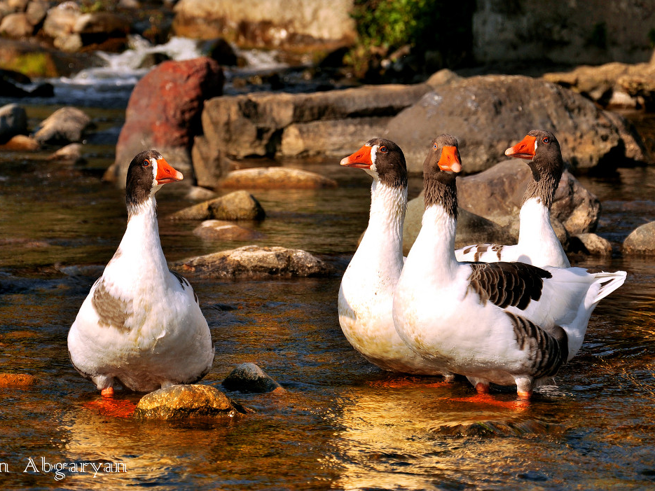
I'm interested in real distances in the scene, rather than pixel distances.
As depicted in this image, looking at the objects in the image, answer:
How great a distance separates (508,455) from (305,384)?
1.78m

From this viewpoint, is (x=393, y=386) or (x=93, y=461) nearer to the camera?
(x=93, y=461)

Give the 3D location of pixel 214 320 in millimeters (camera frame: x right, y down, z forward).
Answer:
(-1019, 674, 7997)

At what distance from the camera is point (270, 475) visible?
462 cm

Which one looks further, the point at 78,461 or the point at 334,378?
the point at 334,378

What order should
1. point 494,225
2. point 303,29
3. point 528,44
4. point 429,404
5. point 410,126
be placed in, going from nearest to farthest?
1. point 429,404
2. point 494,225
3. point 410,126
4. point 528,44
5. point 303,29

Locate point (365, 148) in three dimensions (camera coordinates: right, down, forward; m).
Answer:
(0.28, -0.71, 6.49)

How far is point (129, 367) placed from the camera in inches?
223

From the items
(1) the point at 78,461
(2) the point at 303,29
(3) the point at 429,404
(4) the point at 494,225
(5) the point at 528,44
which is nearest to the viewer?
(1) the point at 78,461

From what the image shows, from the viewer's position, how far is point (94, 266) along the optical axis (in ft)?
33.3

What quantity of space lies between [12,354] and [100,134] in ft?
52.0

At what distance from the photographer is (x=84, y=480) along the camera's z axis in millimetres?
4555

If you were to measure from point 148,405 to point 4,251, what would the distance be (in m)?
6.24

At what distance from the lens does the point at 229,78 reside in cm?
3401

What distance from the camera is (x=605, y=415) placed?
18.2ft

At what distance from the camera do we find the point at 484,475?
4618 millimetres

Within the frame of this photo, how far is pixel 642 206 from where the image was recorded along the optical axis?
13.9 m

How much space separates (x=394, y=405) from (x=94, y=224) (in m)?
8.10

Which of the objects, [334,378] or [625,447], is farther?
[334,378]

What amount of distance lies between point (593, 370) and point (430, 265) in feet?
5.62

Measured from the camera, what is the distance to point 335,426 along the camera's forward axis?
5.40m

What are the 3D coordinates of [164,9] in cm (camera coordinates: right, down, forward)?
(-781, -1130, 4265)

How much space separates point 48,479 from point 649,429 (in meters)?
3.42
